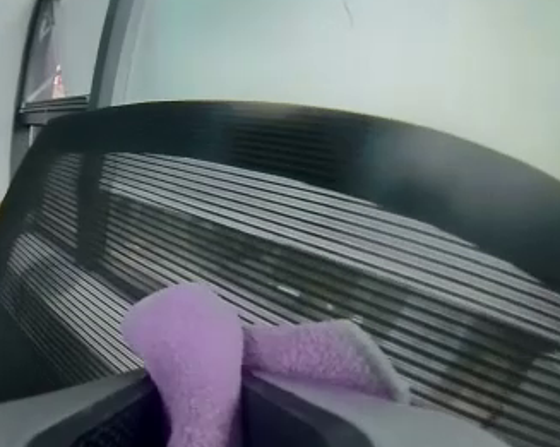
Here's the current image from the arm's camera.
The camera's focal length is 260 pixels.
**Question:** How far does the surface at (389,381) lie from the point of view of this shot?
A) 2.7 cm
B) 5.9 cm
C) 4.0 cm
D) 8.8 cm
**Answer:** D)

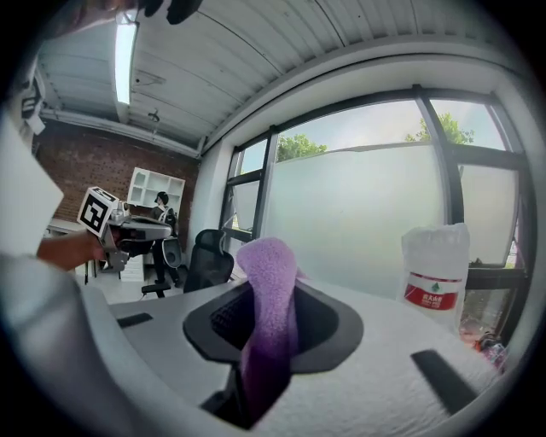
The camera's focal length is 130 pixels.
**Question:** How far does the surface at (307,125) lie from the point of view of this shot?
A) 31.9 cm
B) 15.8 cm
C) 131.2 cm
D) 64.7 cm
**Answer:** C)

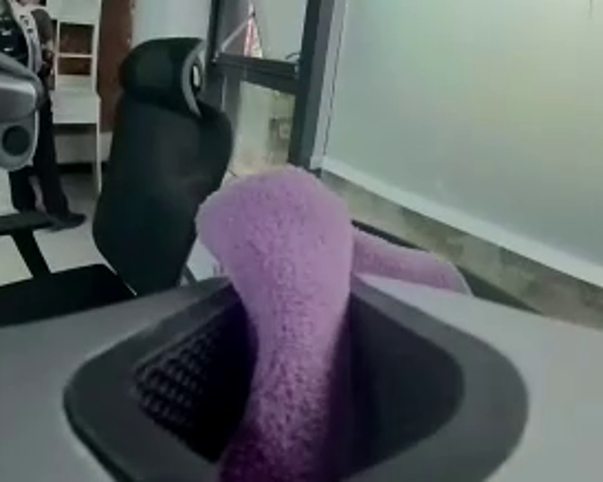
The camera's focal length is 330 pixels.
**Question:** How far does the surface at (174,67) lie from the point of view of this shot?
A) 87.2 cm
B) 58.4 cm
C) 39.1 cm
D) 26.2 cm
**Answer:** B)

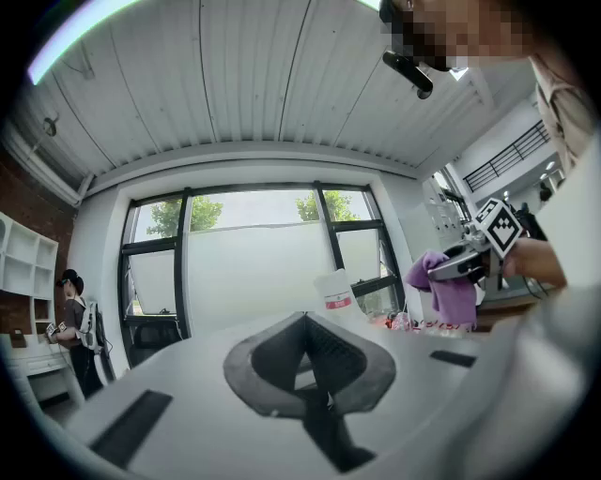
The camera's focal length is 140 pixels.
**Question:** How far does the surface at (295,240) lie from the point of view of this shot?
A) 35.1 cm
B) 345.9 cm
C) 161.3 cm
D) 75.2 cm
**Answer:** C)

